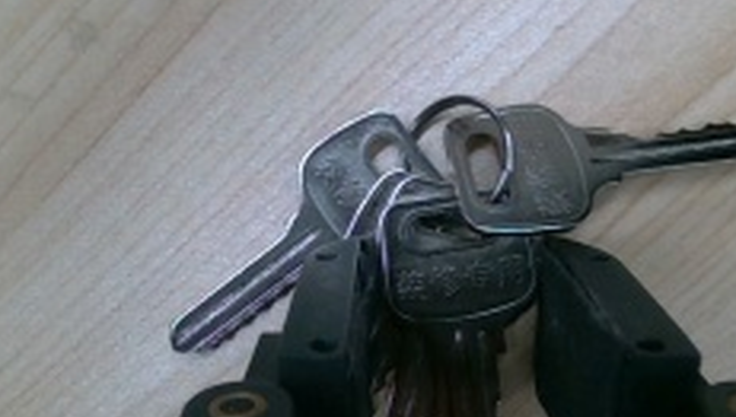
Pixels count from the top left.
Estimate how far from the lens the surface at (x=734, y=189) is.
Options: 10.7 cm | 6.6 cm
10.7 cm
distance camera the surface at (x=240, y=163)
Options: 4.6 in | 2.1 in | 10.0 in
4.6 in
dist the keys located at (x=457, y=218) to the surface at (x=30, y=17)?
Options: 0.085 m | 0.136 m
0.085 m
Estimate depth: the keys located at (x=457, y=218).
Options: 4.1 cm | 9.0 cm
9.0 cm
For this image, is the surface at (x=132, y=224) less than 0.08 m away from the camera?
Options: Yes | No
No
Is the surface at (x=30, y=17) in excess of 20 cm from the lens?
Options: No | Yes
No
